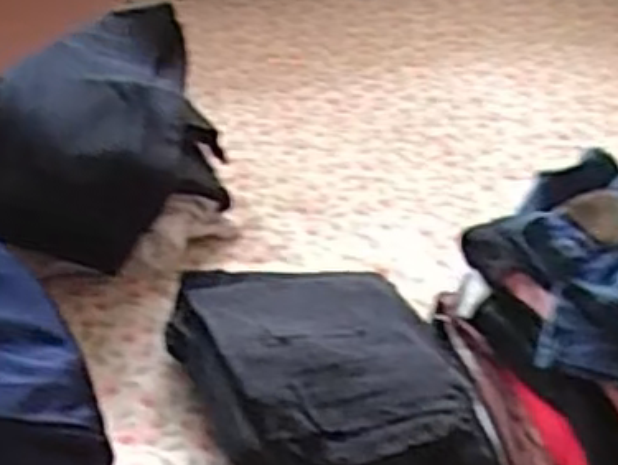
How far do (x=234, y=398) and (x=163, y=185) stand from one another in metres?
0.25

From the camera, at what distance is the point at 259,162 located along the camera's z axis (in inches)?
46.21

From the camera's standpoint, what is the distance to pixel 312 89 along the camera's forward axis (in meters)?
1.31

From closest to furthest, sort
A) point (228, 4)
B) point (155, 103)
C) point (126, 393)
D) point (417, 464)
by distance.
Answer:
point (417, 464), point (126, 393), point (155, 103), point (228, 4)

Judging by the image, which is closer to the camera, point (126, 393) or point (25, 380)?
point (25, 380)

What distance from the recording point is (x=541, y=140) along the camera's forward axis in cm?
126.6

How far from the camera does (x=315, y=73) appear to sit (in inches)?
52.76

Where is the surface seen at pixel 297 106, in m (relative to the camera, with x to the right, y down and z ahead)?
(-0.014, -0.158, 1.283)

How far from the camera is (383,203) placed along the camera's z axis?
3.757 feet

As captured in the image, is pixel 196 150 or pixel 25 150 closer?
pixel 25 150

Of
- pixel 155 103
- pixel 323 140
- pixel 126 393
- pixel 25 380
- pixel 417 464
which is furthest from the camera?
pixel 323 140

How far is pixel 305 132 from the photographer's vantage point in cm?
124.5

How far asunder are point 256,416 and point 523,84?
0.74 meters

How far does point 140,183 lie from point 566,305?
391 mm

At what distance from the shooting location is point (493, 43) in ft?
4.72

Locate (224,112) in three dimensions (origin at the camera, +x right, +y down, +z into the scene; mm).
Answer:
(-103, -146, 1251)

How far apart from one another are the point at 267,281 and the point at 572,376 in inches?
11.17

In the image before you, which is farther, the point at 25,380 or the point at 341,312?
the point at 341,312

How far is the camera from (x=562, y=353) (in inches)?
30.76

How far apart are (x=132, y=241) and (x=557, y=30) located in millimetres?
791

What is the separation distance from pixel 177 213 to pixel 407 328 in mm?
276

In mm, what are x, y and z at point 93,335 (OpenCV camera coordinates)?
(-191, 91, 907)

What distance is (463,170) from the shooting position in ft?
3.94
